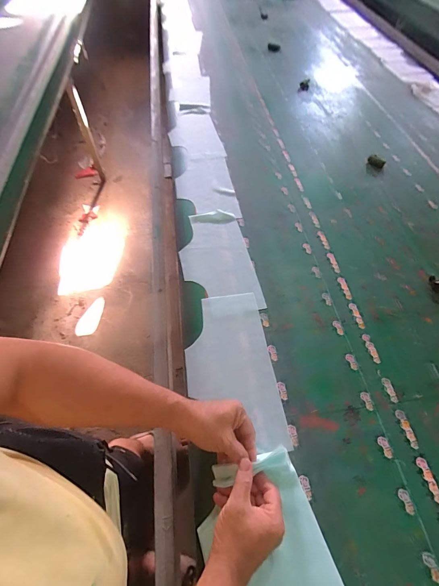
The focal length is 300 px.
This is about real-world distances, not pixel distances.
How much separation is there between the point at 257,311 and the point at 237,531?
39.0 centimetres

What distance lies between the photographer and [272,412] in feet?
1.788

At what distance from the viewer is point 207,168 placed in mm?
970

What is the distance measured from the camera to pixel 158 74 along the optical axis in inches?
55.65

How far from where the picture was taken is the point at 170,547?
1.447 feet

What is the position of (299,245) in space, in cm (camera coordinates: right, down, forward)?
(20.9, -12.4, 78.0)

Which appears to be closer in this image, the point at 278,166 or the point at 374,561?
the point at 374,561

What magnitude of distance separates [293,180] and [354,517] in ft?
2.762

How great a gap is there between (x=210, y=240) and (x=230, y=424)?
1.559 ft

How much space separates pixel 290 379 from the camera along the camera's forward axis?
577 millimetres

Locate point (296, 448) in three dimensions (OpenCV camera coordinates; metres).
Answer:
(0.131, 0.265, 0.512)

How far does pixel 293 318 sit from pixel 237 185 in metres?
0.486

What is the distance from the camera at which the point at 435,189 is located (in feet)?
3.024

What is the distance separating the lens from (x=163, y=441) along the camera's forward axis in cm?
51.7

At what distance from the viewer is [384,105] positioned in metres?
1.282

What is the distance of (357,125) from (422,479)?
1.195 metres

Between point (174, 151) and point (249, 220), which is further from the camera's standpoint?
point (174, 151)

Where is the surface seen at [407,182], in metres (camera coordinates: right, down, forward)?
(0.593, -0.348, 0.947)

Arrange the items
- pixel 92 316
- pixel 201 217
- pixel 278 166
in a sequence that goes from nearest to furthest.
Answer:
pixel 201 217 < pixel 278 166 < pixel 92 316

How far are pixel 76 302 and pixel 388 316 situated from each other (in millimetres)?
1620

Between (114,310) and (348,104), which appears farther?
(114,310)

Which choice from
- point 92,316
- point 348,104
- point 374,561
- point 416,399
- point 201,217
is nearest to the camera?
point 374,561

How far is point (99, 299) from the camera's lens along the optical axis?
5.773 ft
